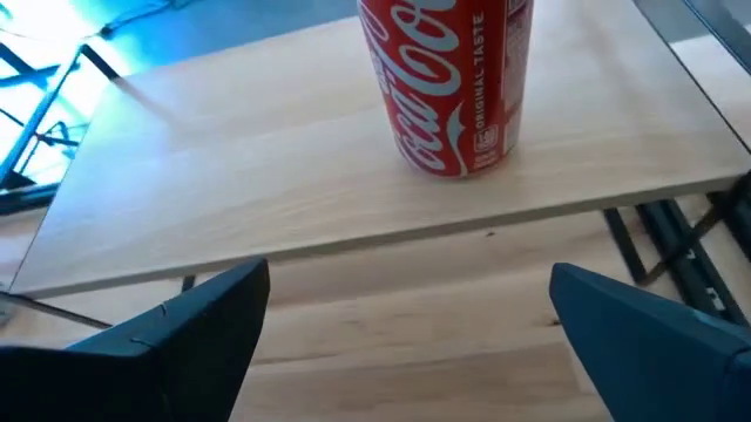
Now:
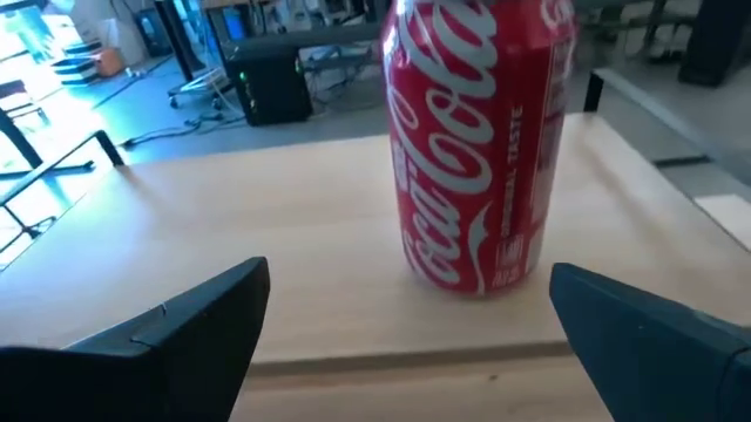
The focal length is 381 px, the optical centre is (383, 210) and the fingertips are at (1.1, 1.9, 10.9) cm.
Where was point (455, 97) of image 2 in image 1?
[418, 12]
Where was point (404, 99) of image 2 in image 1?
[372, 13]
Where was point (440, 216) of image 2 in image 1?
[420, 115]
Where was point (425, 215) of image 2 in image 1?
[407, 115]
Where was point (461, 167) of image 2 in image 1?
[432, 73]
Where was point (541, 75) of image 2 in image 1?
out of view
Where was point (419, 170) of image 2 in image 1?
[396, 77]
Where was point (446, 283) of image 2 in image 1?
[433, 169]
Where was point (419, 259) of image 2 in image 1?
[408, 150]
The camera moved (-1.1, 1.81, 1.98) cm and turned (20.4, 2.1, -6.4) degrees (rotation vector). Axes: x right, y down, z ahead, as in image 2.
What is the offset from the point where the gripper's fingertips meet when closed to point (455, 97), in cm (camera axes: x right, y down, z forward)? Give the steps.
Same point in image 1: (418, 12)
Lens distortion: small
With the camera's turn undone = (418, 12) rotated by (-20.4, -2.1, 6.4) degrees = (413, 167)
Disparity in y = 167 − 97 = 70 px
Pixels from centre = 167 − 210 = -43 px
Depth = (focal length × move down − pixels from centre × move ahead) ÷ disparity = (381 × 1.81 − (-43) × 1.98) ÷ 70 = (689.61 − (-85.14)) ÷ 70 = 774.75 ÷ 70 = 11.1 cm
Right of the camera = (x − centre x) × depth ÷ focal length = (455 − 383) × 11.1 ÷ 381 = 2.1 cm
Down from the camera = (y − centre y) × depth ÷ focal length = (97 − 210) × 11.1 ÷ 381 = -3.3 cm
From the fingertips = (right, down, depth) − fingertips = (2.1, -3.3, 11.1) − (1.1, 1.9, 10.9) = (1.0, -5.2, 0.2) cm
Between the fingers? no
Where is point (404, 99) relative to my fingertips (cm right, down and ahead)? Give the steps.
Same point in image 1: (372, 13)
Lens distortion: small
With the camera's turn undone = (372, 13) rotated by (-20.4, -2.1, 6.4) degrees = (372, 163)
Disparity in y = 163 − 99 = 64 px
Pixels from centre = 163 − 210 = -47 px
Depth = (focal length × move down − pixels from centre × move ahead) ÷ disparity = (381 × 1.81 − (-47) × 1.98) ÷ 64 = (689.61 − (-93.06)) ÷ 64 = 782.67 ÷ 64 = 12.2 cm
Right of the camera = (x − centre x) × depth ÷ focal length = (404 − 383) × 12.2 ÷ 381 = 0.7 cm
Down from the camera = (y − centre y) × depth ÷ focal length = (99 − 210) × 12.2 ÷ 381 = -3.6 cm
From the fingertips = (right, down, depth) − fingertips = (0.7, -3.6, 12.2) − (1.1, 1.9, 10.9) = (-0.4, -5.5, 1.3) cm
Between the fingers? no
